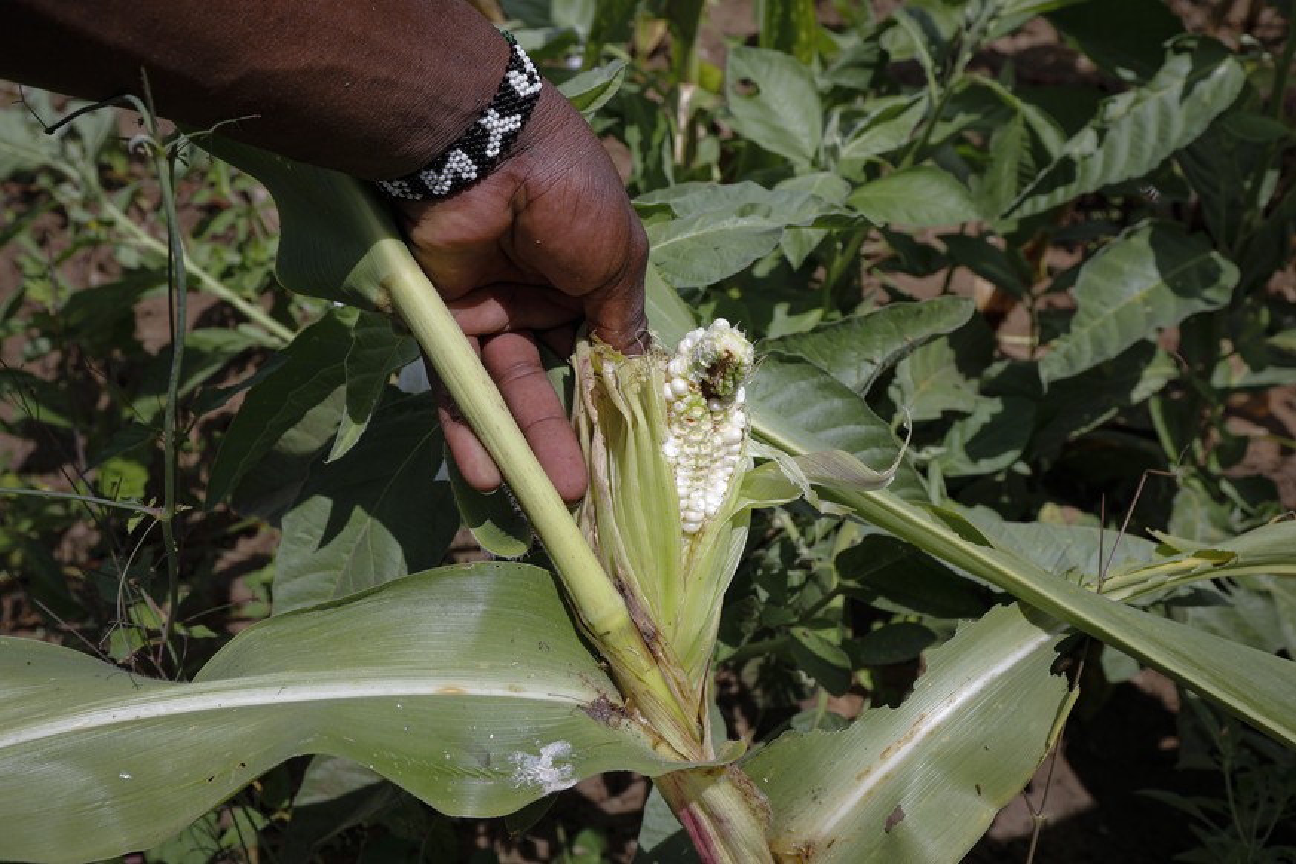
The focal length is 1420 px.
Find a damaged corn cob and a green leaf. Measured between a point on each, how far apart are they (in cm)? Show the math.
Damaged corn cob: pixel (668, 486), depth ≈ 58.6 cm
Green leaf: pixel (1139, 126), depth ≈ 79.7 cm
Difference across the image ≈ 33.1 cm
Depth difference = 79.7 - 58.6 = 21.1 cm
Distance = sqrt(difference across the image^2 + depth difference^2) = sqrt(33.1^2 + 21.1^2) = 39.3 cm
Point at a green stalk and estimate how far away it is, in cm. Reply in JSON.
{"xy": [536, 496], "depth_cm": 57.4}
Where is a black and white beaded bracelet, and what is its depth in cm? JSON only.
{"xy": [478, 137], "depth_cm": 58.3}
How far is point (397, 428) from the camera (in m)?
0.683
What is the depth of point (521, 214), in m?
0.604
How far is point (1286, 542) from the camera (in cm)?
63.1
